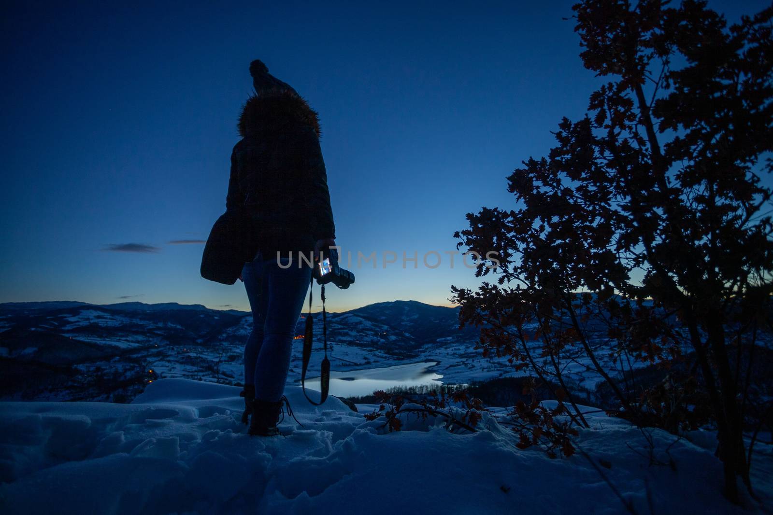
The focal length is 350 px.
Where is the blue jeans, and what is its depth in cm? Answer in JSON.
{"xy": [273, 320], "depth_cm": 142.9}
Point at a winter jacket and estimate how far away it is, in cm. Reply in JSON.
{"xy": [281, 174], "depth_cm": 154.9}
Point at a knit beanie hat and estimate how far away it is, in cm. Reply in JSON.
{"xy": [266, 80], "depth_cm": 186.7}
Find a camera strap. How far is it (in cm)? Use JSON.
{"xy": [308, 349], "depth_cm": 158.3}
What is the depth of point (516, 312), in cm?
138.6
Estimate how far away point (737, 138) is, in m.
0.985
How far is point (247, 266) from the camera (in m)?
1.589
